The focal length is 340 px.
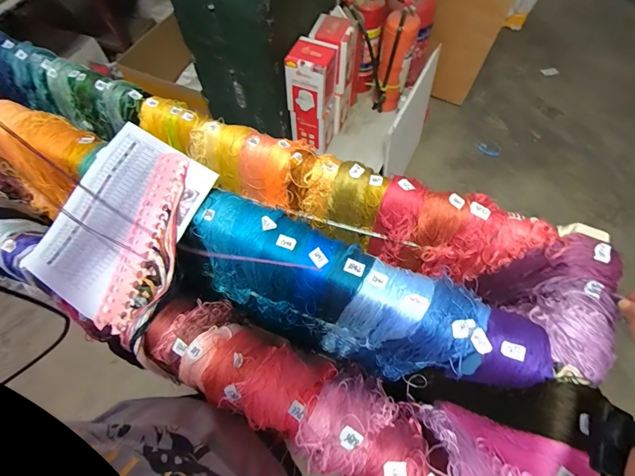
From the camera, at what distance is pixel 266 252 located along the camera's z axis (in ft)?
1.66

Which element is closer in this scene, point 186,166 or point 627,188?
point 186,166

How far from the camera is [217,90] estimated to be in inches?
49.96

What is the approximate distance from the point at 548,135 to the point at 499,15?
79.7 centimetres

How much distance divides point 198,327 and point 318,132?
3.216 feet

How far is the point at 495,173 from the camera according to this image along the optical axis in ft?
6.47

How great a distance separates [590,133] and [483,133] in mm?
605

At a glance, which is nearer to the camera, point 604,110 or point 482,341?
point 482,341

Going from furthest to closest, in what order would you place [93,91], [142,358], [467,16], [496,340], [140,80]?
[467,16] > [140,80] > [93,91] > [142,358] > [496,340]

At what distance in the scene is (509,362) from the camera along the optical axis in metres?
0.43

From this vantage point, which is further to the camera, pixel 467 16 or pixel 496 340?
pixel 467 16

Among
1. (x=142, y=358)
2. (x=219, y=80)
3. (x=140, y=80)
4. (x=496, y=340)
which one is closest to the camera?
(x=496, y=340)

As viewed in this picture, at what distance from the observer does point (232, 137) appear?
0.69m

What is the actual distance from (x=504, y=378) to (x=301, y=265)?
0.32 meters

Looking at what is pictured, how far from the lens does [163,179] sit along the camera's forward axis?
1.788 ft

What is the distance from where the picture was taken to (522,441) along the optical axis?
41.5 centimetres

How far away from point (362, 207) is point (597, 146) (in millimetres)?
2029

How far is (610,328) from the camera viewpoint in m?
0.45

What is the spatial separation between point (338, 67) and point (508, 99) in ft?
4.97

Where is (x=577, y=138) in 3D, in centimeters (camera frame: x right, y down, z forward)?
(152.3, -58.2, 196.8)

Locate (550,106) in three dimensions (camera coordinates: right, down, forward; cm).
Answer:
(145.5, -82.1, 209.2)

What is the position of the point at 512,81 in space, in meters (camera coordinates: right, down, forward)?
(1.274, -1.024, 2.189)

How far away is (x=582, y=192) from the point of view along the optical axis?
6.016 ft
